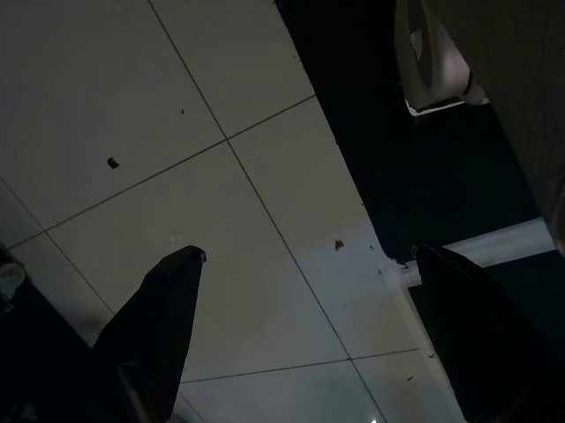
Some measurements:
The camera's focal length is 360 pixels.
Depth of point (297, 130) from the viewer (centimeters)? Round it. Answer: 59 centimeters
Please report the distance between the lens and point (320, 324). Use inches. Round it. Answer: 31 inches
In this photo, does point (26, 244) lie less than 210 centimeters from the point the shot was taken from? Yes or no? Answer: Yes
